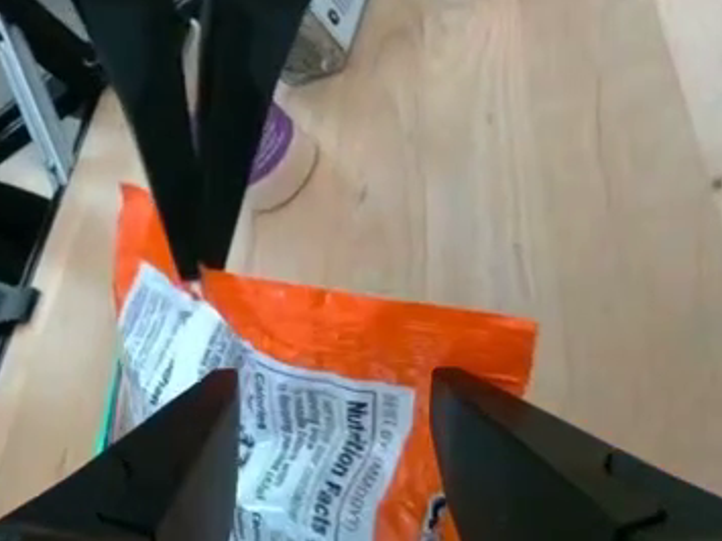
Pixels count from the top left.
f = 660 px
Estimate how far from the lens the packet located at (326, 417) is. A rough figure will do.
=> 120 millimeters
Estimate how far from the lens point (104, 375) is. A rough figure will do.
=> 342 millimeters
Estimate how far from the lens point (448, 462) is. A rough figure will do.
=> 99 millimeters
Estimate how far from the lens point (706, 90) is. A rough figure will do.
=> 227 millimeters
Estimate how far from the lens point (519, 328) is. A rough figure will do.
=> 104 millimeters
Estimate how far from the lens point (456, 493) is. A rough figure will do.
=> 96 millimeters
